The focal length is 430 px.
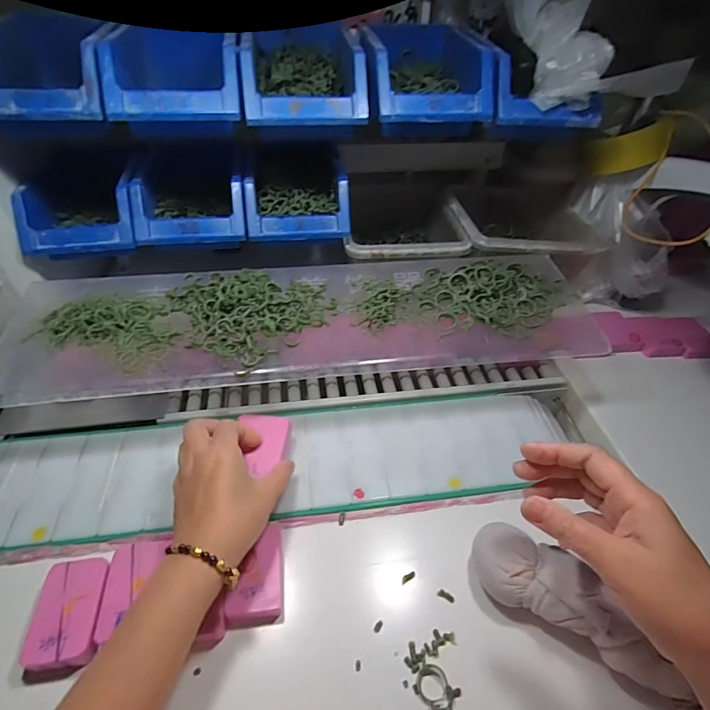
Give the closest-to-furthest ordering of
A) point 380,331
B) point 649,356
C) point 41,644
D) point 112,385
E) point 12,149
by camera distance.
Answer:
1. point 41,644
2. point 112,385
3. point 380,331
4. point 12,149
5. point 649,356

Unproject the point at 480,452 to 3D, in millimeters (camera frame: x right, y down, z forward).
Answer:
(132, 102, 450)

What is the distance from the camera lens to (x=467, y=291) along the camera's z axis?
1.545 ft

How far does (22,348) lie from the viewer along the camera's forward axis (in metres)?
0.414

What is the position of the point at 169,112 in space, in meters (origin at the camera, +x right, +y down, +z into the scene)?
(-0.179, -0.234, 0.413)

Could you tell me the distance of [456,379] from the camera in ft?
1.812

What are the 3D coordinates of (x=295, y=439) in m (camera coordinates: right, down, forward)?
(-0.063, 0.091, 0.459)

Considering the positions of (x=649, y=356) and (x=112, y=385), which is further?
(x=649, y=356)

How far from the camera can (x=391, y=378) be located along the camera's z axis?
1.789ft

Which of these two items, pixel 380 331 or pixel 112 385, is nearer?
pixel 112 385

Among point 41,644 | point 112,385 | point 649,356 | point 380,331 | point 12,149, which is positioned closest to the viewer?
point 41,644

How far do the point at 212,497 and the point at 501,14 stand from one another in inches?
24.56

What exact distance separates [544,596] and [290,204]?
0.476 metres

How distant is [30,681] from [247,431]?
0.236m

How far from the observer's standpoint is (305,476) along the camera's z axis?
1.408 ft

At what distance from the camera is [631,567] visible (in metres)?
0.233

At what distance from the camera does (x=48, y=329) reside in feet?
1.406

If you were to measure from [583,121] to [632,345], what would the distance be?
1.014 ft

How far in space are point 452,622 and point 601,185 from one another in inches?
23.27

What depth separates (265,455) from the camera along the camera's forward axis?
42.0cm

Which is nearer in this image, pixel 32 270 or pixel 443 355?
pixel 443 355

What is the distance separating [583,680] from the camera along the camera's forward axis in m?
0.324

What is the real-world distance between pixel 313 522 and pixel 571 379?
15.03 inches
